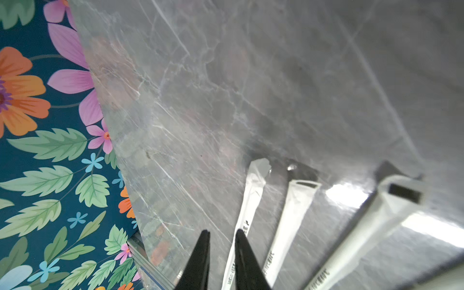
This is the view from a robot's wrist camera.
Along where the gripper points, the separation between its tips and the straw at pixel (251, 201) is 0.028 meters.
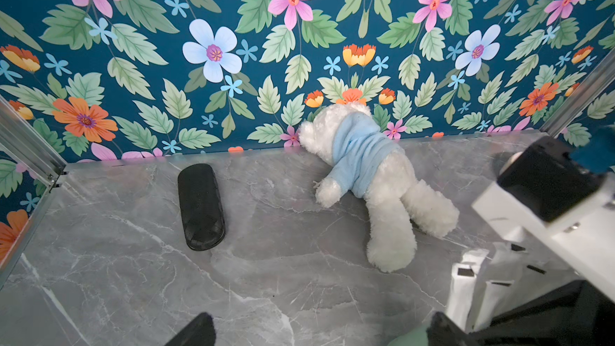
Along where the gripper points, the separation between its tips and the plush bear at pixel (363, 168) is 0.291 meters.
